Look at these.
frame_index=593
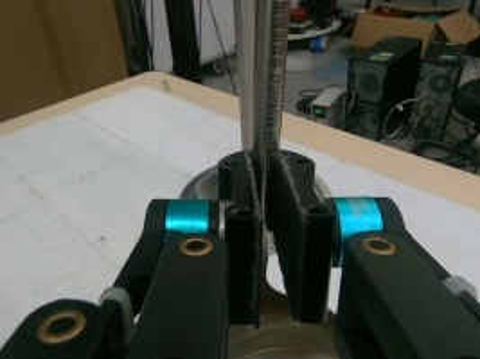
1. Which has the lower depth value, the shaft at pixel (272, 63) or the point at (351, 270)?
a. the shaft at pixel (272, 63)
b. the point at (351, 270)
b
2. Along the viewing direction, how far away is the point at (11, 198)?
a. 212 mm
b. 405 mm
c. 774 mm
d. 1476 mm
b
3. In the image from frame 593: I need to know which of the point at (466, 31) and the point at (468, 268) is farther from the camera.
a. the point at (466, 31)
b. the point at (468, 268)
a
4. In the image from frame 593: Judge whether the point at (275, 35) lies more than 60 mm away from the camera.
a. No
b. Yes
b
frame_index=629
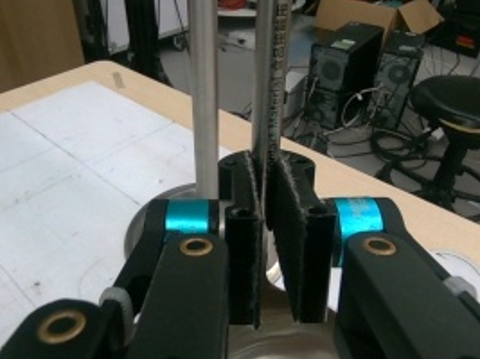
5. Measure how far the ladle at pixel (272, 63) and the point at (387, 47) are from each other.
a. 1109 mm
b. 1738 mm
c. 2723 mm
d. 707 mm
b
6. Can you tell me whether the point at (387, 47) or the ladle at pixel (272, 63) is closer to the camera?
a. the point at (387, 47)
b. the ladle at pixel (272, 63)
b
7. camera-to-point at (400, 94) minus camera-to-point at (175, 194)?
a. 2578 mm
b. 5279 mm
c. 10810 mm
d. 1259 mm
d
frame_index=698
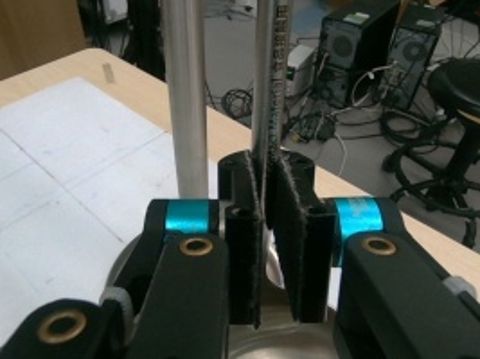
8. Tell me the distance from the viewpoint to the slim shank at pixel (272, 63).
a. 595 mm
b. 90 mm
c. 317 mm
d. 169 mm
b
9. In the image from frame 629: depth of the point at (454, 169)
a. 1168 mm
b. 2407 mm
a
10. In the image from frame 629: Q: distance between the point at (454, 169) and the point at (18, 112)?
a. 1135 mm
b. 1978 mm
a
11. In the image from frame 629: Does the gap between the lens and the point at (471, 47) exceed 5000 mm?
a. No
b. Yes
a
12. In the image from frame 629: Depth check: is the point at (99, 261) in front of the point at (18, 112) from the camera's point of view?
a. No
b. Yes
b
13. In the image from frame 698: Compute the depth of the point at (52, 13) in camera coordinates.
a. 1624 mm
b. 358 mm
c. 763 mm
a
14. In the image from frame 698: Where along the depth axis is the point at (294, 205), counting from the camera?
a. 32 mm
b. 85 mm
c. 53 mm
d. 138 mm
b
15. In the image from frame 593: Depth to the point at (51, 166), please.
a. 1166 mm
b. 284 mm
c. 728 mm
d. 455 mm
d
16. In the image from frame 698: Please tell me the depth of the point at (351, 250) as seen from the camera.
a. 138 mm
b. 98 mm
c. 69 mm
c
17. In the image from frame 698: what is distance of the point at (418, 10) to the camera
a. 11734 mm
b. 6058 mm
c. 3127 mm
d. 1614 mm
d
